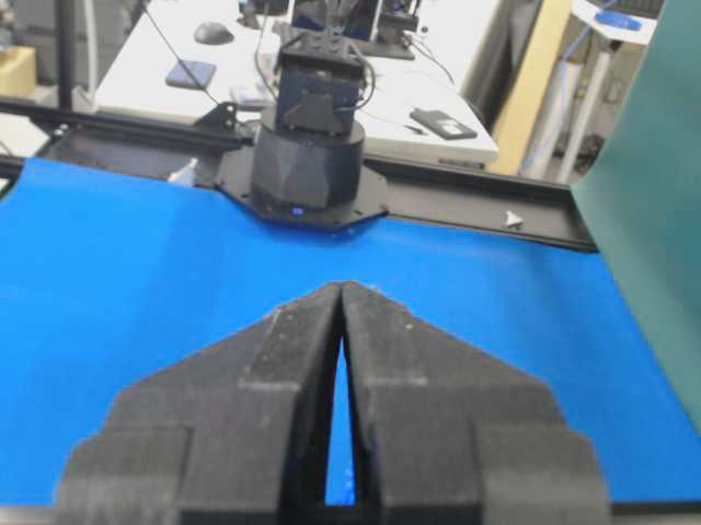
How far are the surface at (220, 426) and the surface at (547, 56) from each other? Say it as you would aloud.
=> Two thousand three hundred twenty-three millimetres
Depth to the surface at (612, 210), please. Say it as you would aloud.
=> Seven hundred ninety-two millimetres
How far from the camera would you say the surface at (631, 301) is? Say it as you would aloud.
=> Seven hundred twenty-nine millimetres
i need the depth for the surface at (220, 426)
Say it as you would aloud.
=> Seventy-seven millimetres
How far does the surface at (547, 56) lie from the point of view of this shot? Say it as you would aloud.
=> Two thousand two hundred three millimetres
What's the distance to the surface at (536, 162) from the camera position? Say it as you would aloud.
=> Two thousand five hundred eighty-one millimetres
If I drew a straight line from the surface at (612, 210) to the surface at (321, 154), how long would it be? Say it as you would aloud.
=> Three hundred thirty millimetres
